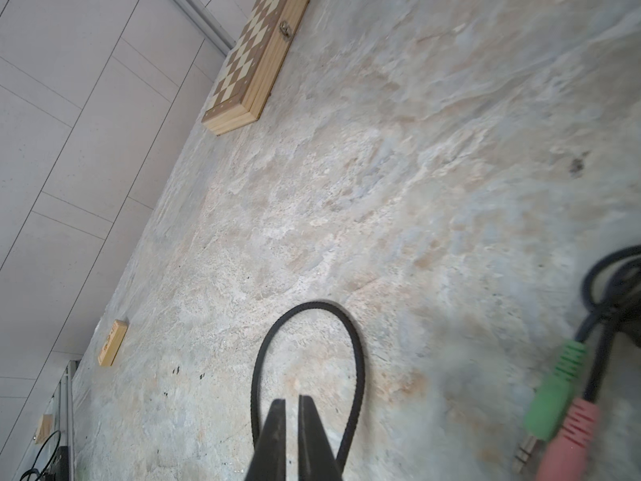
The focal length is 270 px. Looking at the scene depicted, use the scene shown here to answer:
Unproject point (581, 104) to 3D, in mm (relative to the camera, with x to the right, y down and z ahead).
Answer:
(116, -57, 141)

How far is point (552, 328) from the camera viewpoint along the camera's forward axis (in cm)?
11.3

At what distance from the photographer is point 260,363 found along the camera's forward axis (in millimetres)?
192

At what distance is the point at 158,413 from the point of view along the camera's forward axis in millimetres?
247

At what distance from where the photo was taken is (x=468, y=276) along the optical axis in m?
0.14

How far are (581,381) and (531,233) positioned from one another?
56 mm

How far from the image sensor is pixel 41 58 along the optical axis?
1.404 ft

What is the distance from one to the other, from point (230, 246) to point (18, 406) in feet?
2.01

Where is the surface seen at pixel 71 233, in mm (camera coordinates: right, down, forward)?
(-488, -15, 479)

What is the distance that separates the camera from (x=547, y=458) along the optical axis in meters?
0.10

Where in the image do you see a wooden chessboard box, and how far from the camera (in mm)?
(249, 70), 357 mm

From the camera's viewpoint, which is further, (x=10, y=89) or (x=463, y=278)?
(x=10, y=89)

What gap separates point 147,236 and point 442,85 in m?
0.51

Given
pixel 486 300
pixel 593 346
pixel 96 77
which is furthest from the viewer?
pixel 96 77

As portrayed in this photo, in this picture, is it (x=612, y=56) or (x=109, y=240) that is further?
(x=109, y=240)

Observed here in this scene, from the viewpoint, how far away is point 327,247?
0.20 m

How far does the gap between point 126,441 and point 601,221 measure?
41.2cm

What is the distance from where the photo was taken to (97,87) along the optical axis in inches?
19.03
